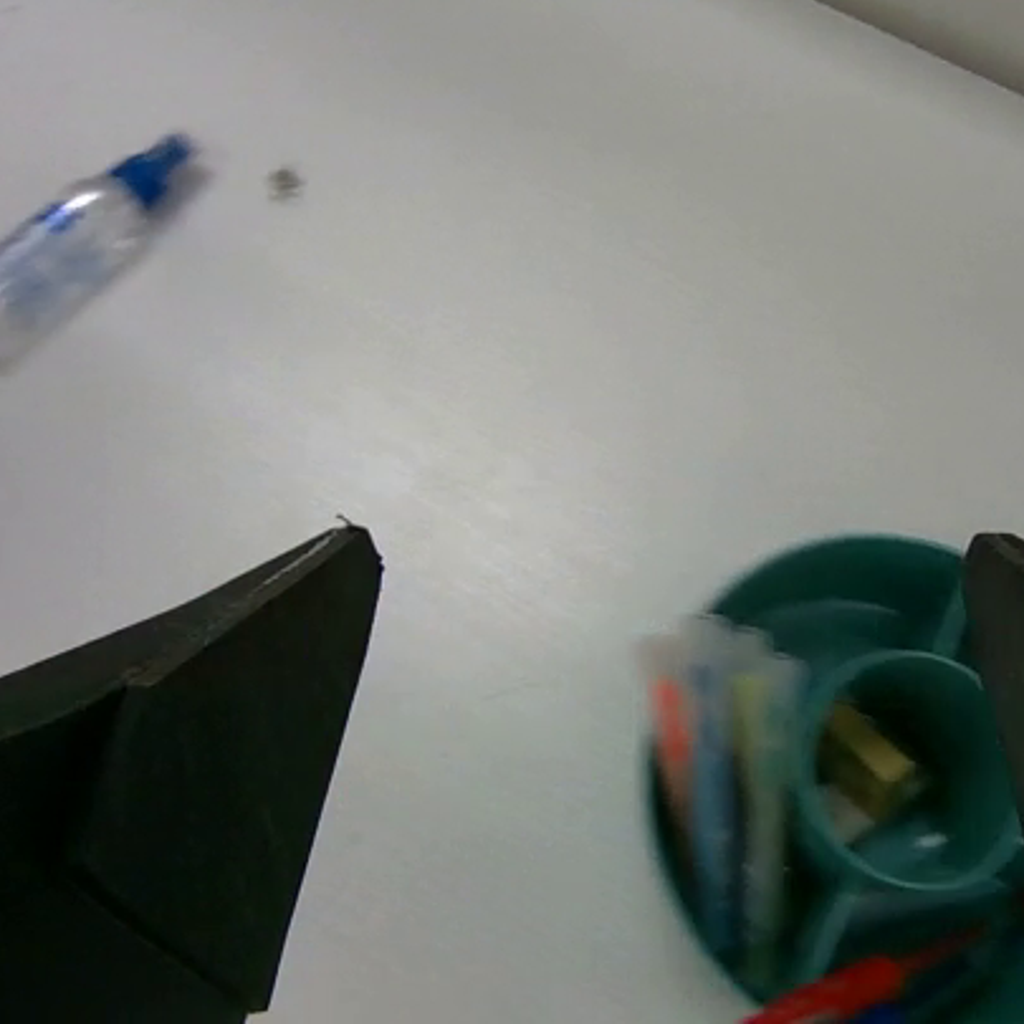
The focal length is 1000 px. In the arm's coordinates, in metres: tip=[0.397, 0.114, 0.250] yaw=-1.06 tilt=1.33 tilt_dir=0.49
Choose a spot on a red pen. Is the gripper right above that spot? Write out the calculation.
Red pen: pixel (865, 984)
Spot straight below the gripper: (631, 772)
Gap right in the picture ≈ 0.062 m
Gap up in the picture ≈ -0.066 m
Picture right, in the arm's axes = (cos(yaw), sin(yaw)) = (cos(-1.06), sin(-1.06)) = (0.489, -0.872)
Picture up, in the arm's axes = (-sin(yaw), cos(yaw)) = (0.872, 0.489)
Move = gap right × picture right + gap up × picture up = 0.062 × (0.489, -0.872) + (-0.066) × (0.872, 0.489) = (-0.027, -0.086) m
New position = tip + move = (0.397, 0.114) + (-0.027, -0.086) = (0.370, 0.028) m
Distance to move = √((-0.027)² + (-0.086)²) = 0.090 m
Lined up (within 0.02 m)? 0.090 ≥ 0.02, so no
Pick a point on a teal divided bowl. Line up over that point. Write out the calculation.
Teal divided bowl: pixel (865, 608)
Spot straight below the gripper: (631, 772)
Gap right in the picture ≈ 0.084 m
Gap up in the picture ≈ 0.052 m
Picture right, in the arm's axes = (cos(yaw), sin(yaw)) = (cos(-1.06), sin(-1.06)) = (0.489, -0.872)
Picture up, in the arm's axes = (-sin(yaw), cos(yaw)) = (0.872, 0.489)
Move = gap right × picture right + gap up × picture up = 0.084 × (0.489, -0.872) + 0.052 × (0.872, 0.489) = (0.086, -0.048) m
New position = tip + move = (0.397, 0.114) + (0.086, -0.048) = (0.483, 0.066) m
Distance to move = √(0.086² + (-0.048)²) = 0.098 m
Already lined up (within 0.02 m)? 0.098 ≥ 0.02, so no
